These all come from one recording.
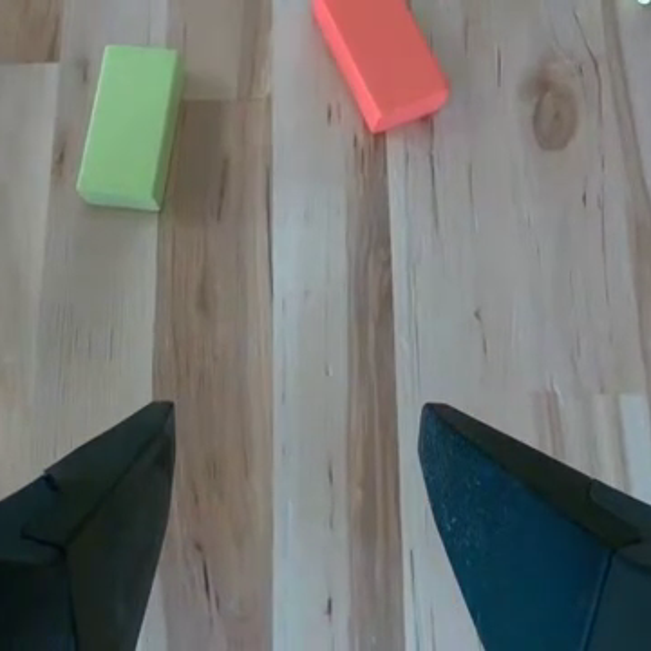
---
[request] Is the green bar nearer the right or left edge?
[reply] Left
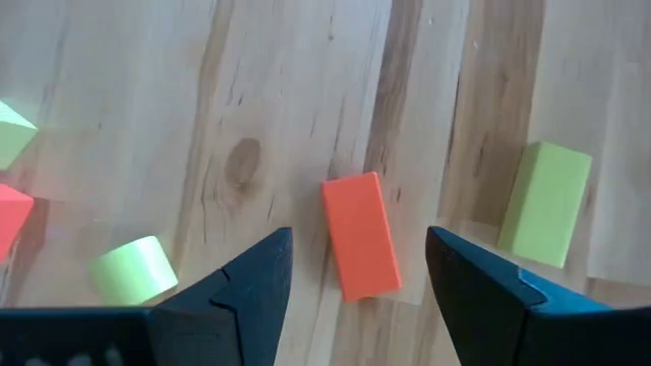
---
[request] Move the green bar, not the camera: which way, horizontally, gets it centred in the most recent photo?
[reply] Right
